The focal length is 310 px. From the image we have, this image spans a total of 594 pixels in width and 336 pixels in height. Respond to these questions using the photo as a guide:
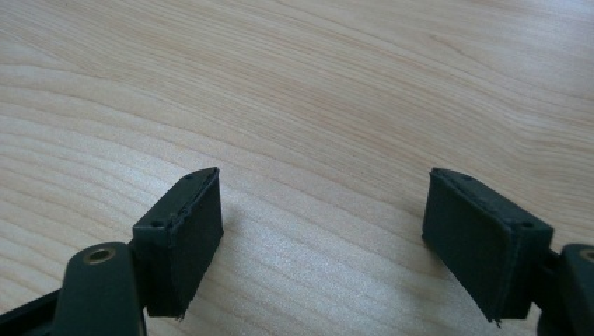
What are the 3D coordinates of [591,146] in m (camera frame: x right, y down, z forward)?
(0.118, -0.009, 0.120)

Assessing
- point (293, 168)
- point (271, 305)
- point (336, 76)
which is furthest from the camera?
point (336, 76)

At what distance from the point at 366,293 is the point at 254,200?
0.049 metres

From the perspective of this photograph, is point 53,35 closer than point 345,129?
No

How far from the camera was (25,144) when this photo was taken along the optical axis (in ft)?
0.405

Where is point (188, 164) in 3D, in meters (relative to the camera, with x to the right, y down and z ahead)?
(-0.042, -0.001, 0.118)

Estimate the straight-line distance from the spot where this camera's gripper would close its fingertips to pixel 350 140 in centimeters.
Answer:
2.4

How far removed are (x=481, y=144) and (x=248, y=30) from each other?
0.122 meters

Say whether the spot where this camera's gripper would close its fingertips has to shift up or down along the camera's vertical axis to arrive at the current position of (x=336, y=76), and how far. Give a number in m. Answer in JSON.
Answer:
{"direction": "up", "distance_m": 0.049}

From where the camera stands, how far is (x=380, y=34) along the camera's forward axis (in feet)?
0.506

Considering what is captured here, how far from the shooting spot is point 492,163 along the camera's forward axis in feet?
0.384

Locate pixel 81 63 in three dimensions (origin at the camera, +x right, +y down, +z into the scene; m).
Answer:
(-0.104, -0.050, 0.147)

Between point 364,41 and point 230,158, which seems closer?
point 230,158

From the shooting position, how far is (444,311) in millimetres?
92

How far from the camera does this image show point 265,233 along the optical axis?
0.105 meters

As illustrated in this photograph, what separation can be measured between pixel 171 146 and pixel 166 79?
3.9 centimetres

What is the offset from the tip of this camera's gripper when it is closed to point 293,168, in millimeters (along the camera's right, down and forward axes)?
(-10, -6, 5)

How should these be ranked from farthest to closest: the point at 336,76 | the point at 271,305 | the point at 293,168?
the point at 336,76 → the point at 293,168 → the point at 271,305

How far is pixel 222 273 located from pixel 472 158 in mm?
102

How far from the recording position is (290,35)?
0.507 ft

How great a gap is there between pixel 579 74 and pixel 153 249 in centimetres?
18.7

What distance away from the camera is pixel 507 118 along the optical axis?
0.127 m

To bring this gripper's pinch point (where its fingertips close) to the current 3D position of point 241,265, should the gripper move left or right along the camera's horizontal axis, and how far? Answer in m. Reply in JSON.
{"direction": "left", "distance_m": 0.027}

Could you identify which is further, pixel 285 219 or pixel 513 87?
pixel 513 87

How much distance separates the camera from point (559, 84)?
0.136 meters

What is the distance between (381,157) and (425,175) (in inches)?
0.68

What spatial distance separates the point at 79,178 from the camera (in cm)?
11.5
